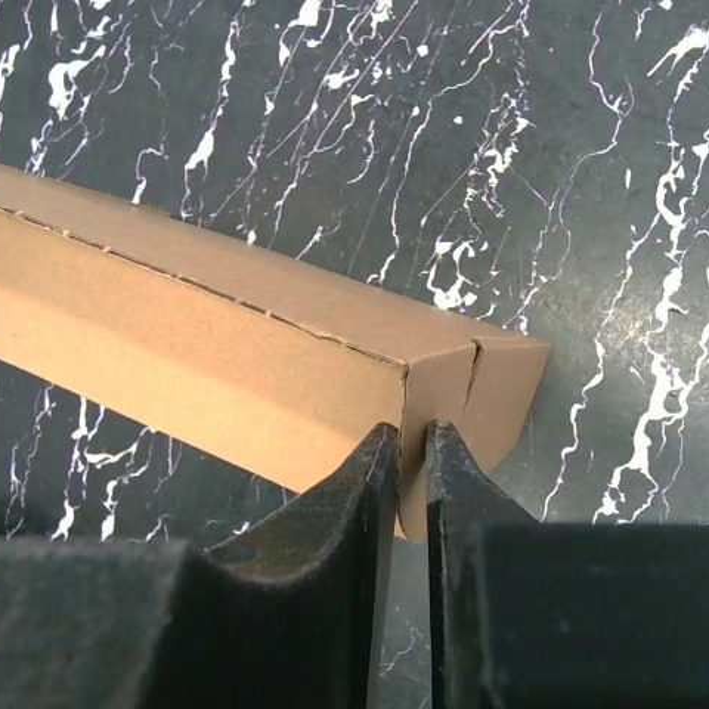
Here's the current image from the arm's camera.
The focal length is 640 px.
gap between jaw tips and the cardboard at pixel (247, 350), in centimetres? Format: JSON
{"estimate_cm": 7}
